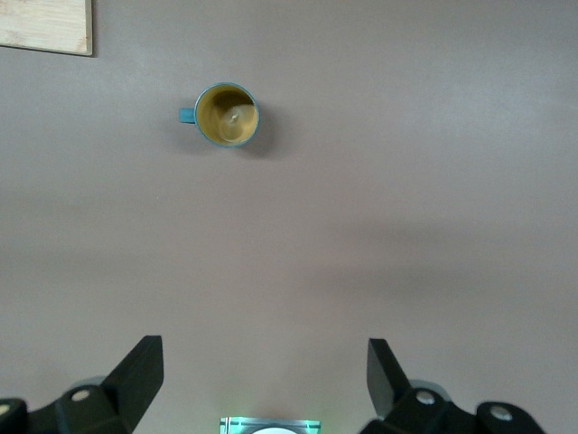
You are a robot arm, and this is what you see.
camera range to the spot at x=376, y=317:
63.3 centimetres
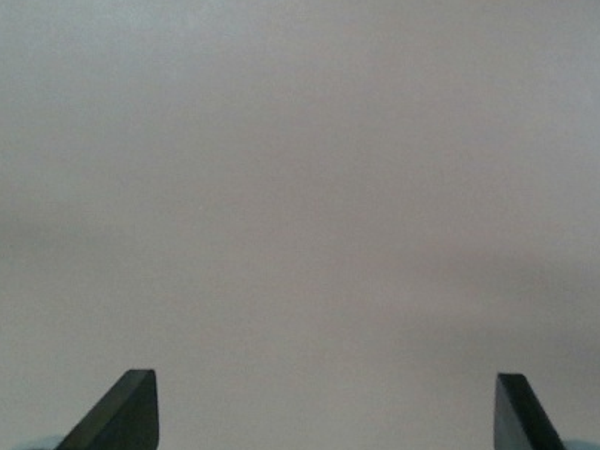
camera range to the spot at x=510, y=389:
13.8 centimetres
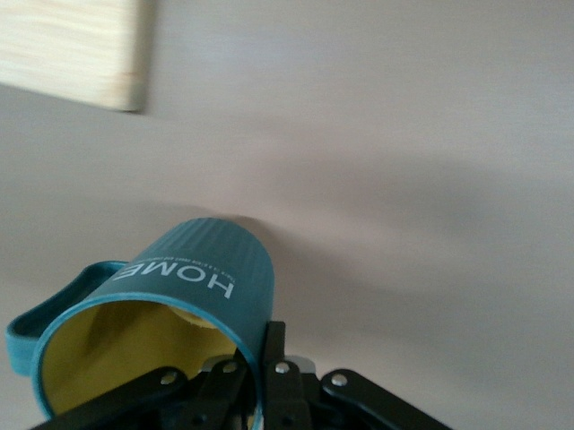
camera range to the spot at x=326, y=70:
20.0 centimetres
